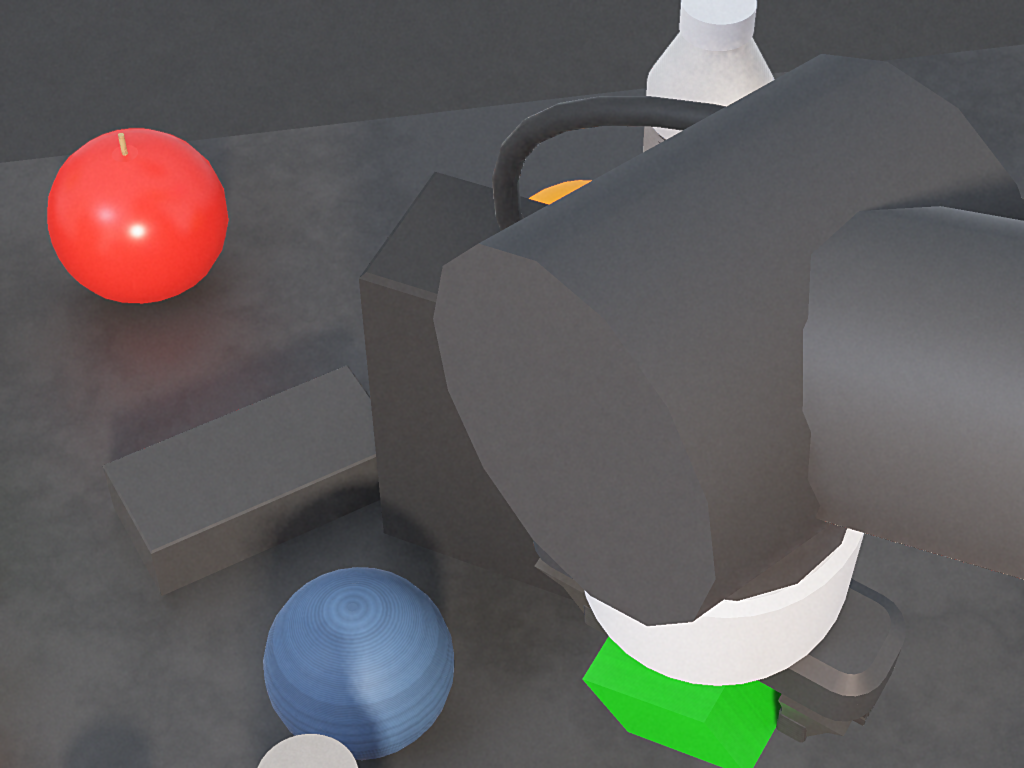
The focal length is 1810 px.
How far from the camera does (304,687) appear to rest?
60.6cm

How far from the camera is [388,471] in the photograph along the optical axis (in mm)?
682

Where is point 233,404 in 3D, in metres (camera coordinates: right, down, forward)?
(-0.117, 0.009, 0.763)

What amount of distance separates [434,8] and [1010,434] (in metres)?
2.038

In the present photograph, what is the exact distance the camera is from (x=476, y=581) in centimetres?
70.0

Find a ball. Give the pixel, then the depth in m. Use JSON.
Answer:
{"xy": [359, 661], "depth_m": 0.602}

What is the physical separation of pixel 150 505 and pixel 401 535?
9.7 centimetres

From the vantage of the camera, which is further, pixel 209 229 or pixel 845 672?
pixel 209 229

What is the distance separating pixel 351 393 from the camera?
0.728 metres

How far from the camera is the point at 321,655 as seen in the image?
60.4 cm

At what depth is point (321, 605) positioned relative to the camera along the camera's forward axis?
2.012 ft

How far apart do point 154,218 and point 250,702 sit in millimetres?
214

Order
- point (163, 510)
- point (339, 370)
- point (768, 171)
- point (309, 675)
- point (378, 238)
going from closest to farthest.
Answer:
point (768, 171), point (309, 675), point (163, 510), point (339, 370), point (378, 238)

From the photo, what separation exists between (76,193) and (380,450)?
0.189m

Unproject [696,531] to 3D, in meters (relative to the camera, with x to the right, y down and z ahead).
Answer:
(0.035, 0.028, 0.339)

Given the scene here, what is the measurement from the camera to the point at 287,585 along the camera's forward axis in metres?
0.699

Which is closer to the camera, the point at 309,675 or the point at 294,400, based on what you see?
the point at 309,675

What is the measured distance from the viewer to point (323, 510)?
0.712 metres
